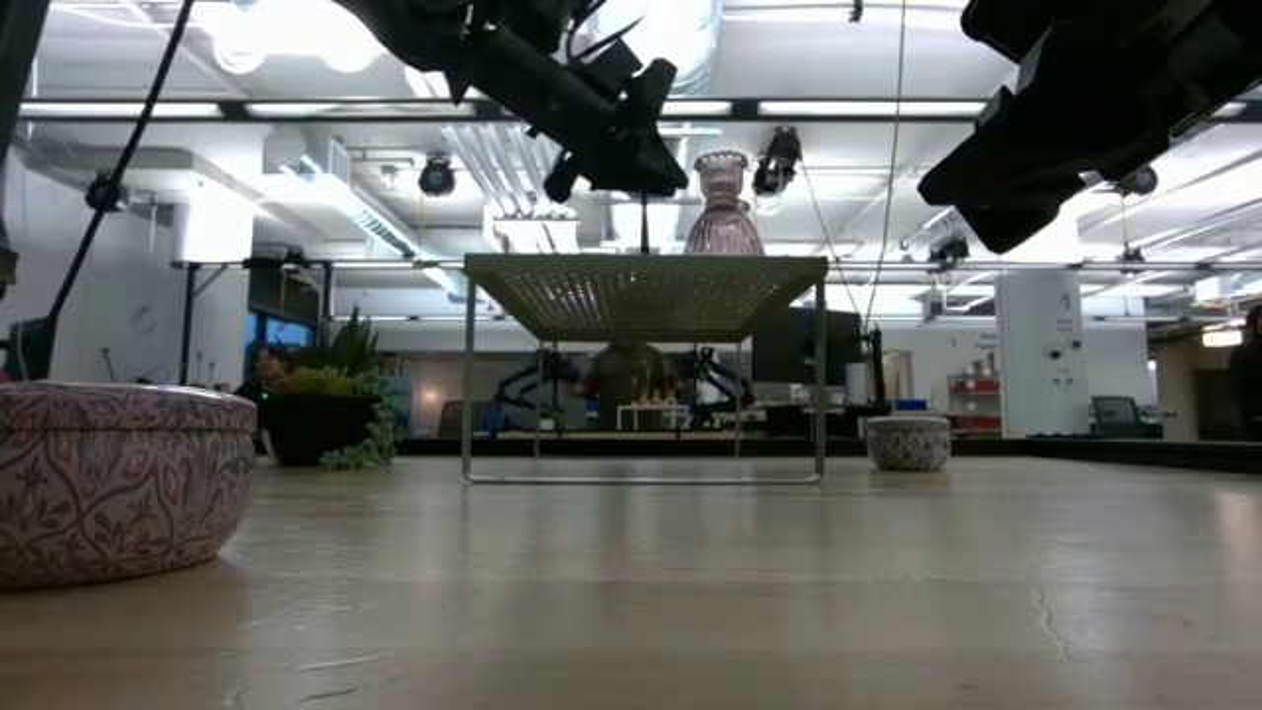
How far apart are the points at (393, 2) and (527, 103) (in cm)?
11.7
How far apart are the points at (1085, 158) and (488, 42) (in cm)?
41.5
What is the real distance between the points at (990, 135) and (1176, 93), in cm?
6.3
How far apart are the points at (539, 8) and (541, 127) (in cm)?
9.0
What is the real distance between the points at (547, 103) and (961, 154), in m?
0.348
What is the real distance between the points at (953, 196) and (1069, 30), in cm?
7.2
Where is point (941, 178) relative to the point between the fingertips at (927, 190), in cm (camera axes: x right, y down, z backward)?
0.3, -0.4, 0.5
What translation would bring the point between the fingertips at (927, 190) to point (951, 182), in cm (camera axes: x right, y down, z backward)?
0.7, -0.2, 0.6
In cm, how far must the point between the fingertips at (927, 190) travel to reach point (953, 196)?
1.0
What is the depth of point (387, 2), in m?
0.471
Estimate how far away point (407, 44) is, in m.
0.506
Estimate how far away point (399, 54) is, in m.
0.524
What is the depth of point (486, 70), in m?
0.507
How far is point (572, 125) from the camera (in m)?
0.540
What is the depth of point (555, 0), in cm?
53.0
